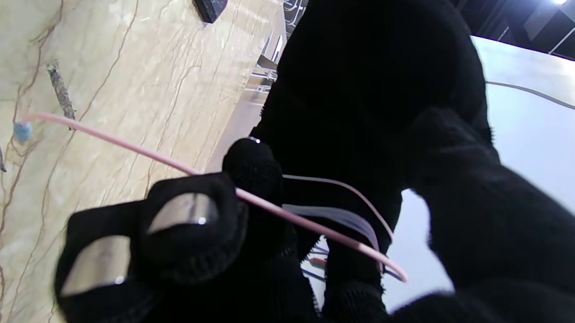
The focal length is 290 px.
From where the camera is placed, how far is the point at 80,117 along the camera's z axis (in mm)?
210

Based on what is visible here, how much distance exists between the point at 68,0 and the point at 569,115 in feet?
4.178

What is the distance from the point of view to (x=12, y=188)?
0.169 metres

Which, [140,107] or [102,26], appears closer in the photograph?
[102,26]

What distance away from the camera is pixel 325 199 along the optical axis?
135 mm

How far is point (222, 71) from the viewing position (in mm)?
503

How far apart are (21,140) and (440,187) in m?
0.223

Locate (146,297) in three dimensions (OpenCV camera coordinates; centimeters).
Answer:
(-2.8, 2.7, 5.6)

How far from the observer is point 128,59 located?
0.248 meters

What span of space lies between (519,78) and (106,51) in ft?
3.979

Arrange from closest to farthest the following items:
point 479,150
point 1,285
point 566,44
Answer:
1. point 479,150
2. point 1,285
3. point 566,44

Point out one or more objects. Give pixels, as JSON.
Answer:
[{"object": "cable", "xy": [147, 154]}]

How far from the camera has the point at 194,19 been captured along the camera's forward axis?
0.351 meters

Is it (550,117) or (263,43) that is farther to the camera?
(550,117)

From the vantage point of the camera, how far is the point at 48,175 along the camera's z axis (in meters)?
0.193

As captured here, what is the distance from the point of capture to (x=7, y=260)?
176mm

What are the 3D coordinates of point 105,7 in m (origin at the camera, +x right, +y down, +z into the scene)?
(-0.136, -0.115, 0.208)

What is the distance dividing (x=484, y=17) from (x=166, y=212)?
9.034ft
